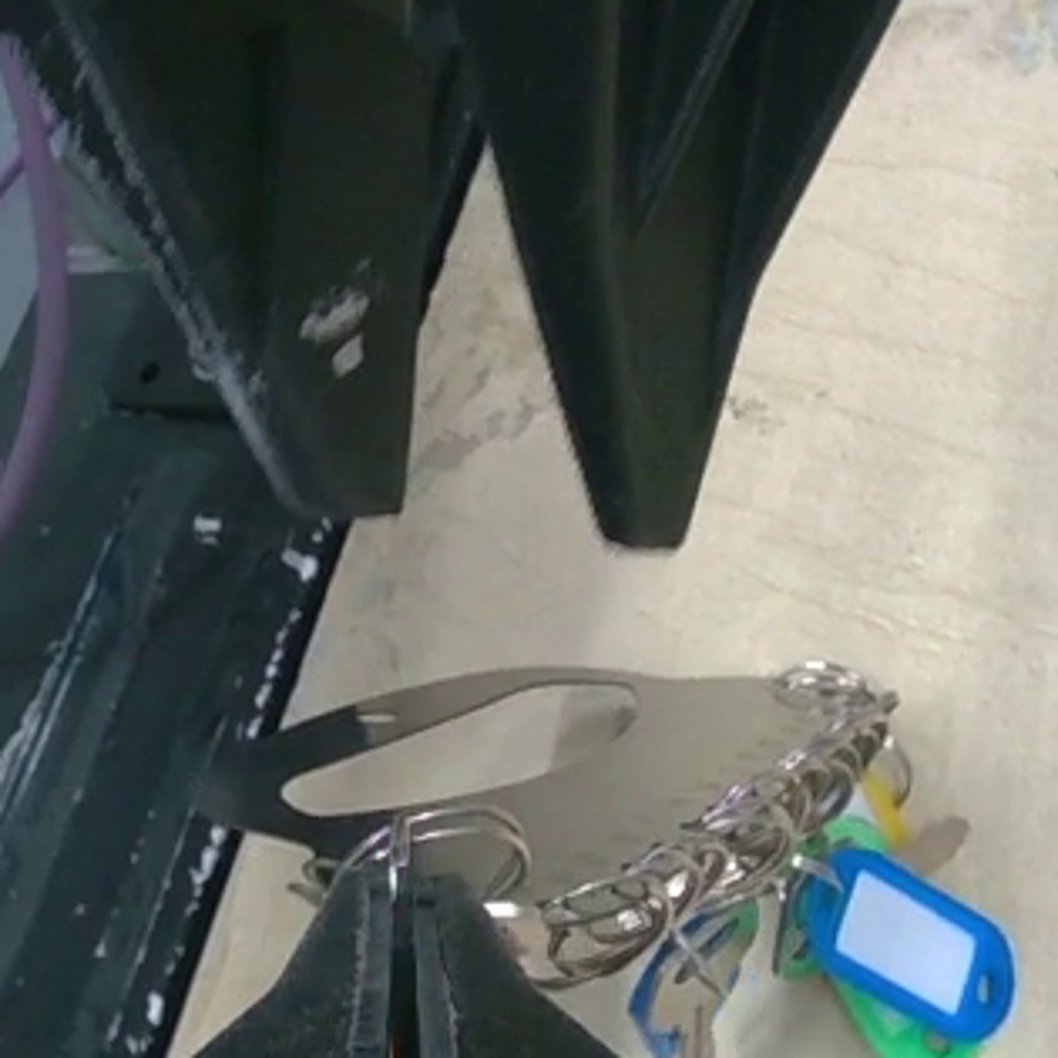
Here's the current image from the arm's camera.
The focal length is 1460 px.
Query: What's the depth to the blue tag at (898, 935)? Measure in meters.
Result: It's 0.238 m away.
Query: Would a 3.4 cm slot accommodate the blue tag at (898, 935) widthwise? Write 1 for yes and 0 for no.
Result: 1
